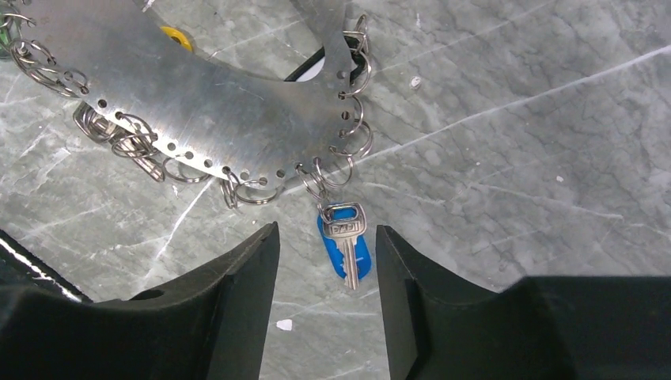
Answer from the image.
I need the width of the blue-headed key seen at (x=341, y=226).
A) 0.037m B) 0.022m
B) 0.022m

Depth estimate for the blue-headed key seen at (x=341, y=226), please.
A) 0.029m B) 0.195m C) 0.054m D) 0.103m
B) 0.195m

